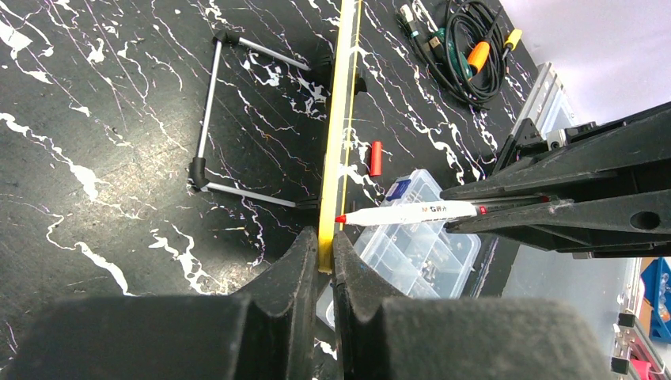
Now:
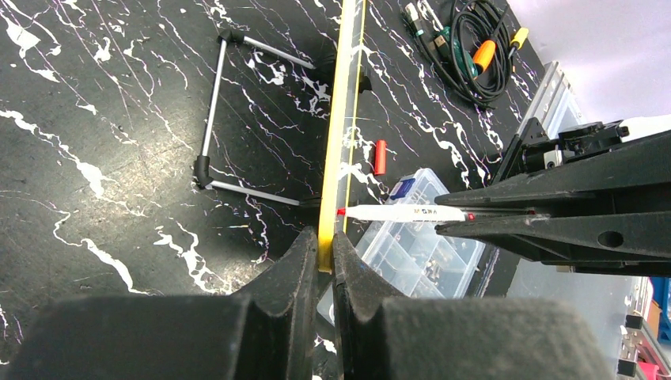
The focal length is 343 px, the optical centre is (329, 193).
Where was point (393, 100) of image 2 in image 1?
[389, 101]
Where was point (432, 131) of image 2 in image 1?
[427, 132]
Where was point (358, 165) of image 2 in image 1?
[354, 166]
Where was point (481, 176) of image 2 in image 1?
[476, 177]
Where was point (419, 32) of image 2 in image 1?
[414, 33]
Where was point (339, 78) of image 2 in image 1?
[338, 78]
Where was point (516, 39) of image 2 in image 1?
[510, 40]
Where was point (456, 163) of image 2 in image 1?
[452, 164]
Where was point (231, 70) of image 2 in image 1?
[226, 71]
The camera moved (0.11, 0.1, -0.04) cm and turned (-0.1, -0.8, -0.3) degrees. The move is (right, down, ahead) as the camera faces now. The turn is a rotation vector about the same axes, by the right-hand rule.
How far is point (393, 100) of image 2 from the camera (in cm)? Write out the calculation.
In image 1: (389, 101)
Lens distortion: small
With the camera's turn undone = (389, 101) rotated by (0.1, 0.8, 0.3) degrees = (394, 100)
Disparity in x = 394 - 393 = 1 px, too small to triangulate
Depth ≈ 43.8 cm
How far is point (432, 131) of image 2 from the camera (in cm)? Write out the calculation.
In image 1: (427, 132)
Lens distortion: small
With the camera's turn undone = (427, 132) rotated by (0.1, 0.8, 0.3) degrees = (433, 132)
Disparity in x = 433 - 432 = 1 px, too small to triangulate
Depth ≈ 46.9 cm
